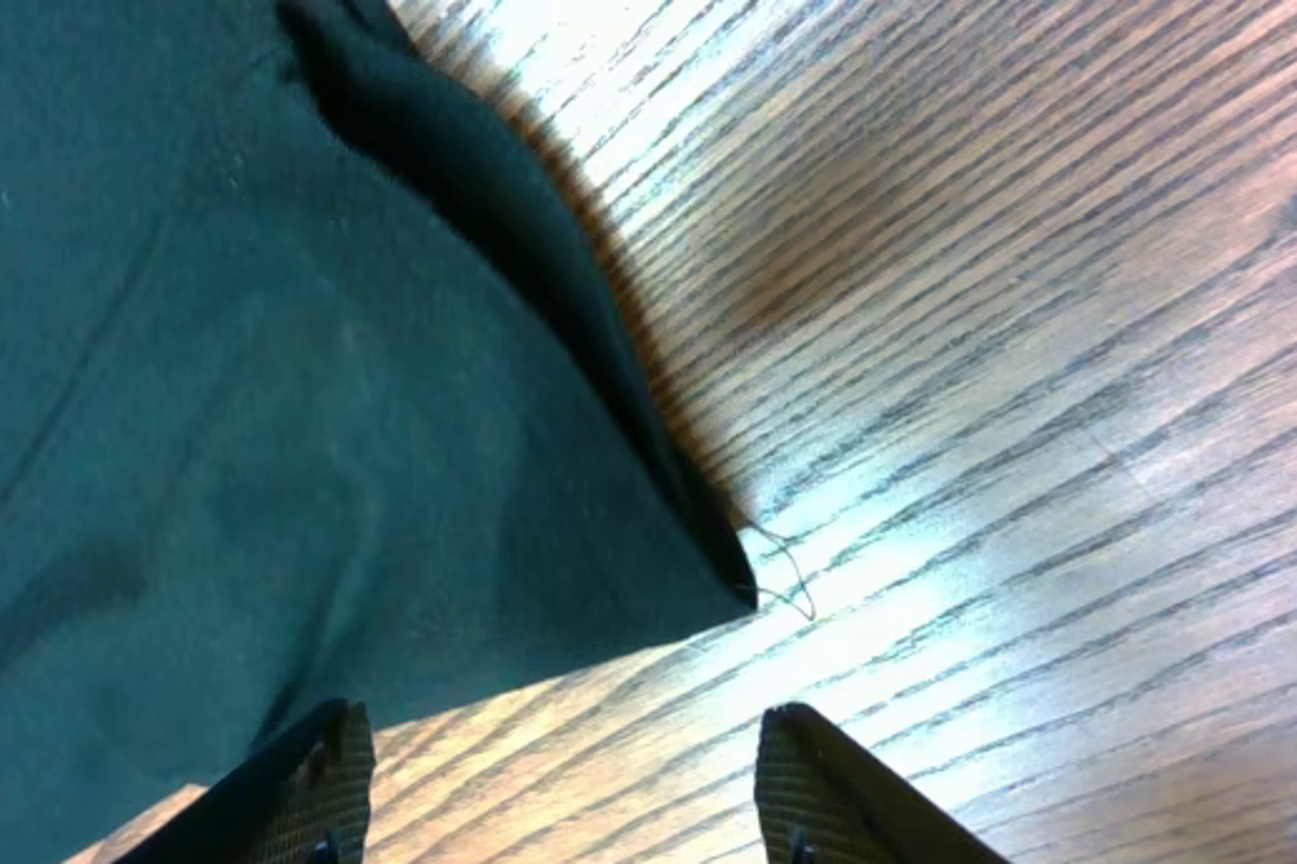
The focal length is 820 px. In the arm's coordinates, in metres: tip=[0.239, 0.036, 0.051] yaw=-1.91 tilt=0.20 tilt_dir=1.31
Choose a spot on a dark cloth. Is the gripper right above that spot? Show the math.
Dark cloth: at (226, 462)
Going straight down, the gripper lands at: (625, 511)
Error right in the image ~ -0.079 m
Error up in the image ~ 0.001 m
Image right, in the arm's axes = (cos(yaw), sin(yaw)) = (cos(-1.91), sin(-1.91)) = (-0.333, -0.943)
Image up, in the arm's axes = (-sin(yaw), cos(yaw)) = (0.943, -0.333)
Move = error right * image right + error up * image up = -0.079 * (-0.333, -0.943) + 0.001 * (0.943, -0.333) = (0.027, 0.074) m
Target = tip + move = (0.239, 0.036) + (0.027, 0.074) = (0.266, 0.110) m
Length of the move = sqrt(0.027**2 + 0.074**2) = 0.079 m
Lined up (within 0.02 m)? 0.079 >= 0.02, so no
